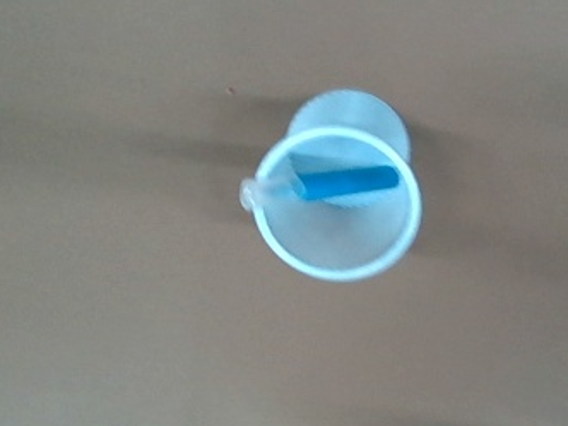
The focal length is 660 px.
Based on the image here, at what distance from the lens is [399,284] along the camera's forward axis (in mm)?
479

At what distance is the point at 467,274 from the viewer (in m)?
0.467

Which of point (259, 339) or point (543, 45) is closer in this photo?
point (543, 45)

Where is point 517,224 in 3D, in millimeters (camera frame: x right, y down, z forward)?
(163, 8, 446)

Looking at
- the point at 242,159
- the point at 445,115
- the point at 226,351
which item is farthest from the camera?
the point at 226,351

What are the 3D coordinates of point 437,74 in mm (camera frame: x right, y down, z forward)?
(97, -87, 414)

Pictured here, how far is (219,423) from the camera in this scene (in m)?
0.558

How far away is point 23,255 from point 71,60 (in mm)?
156

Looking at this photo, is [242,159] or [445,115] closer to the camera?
[445,115]

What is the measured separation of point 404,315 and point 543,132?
0.551 ft

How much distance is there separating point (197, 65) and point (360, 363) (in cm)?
25.1

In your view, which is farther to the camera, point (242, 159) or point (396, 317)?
point (396, 317)

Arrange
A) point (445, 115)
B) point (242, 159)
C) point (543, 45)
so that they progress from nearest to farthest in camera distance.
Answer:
point (543, 45), point (445, 115), point (242, 159)

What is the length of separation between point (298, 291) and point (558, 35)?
0.822ft

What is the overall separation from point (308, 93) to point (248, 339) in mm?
200

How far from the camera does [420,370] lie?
1.666ft

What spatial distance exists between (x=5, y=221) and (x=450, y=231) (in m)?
0.318

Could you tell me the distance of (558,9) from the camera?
38.6 cm

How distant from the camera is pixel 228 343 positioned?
0.523m

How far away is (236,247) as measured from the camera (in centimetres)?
48.6

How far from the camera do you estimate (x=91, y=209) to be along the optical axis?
19.32 inches

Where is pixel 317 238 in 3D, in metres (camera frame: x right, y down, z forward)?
(0.021, 0.016, 0.406)

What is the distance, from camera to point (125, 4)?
0.427 meters
